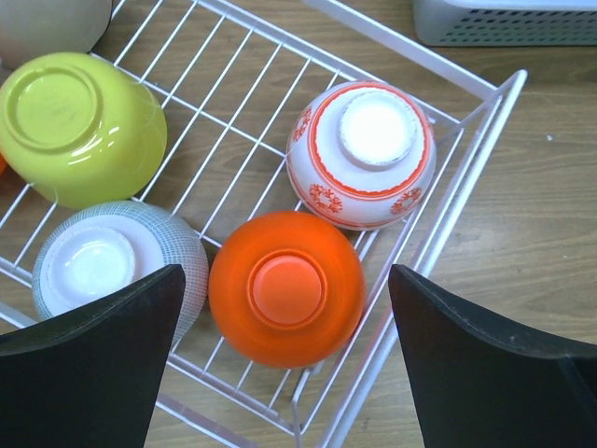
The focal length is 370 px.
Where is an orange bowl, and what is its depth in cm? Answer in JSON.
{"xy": [286, 279], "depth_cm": 21.4}
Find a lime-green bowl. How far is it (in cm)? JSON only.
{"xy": [84, 128], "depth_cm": 23.1}
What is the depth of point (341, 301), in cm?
22.2
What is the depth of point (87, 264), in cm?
20.2
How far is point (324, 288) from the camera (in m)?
0.214
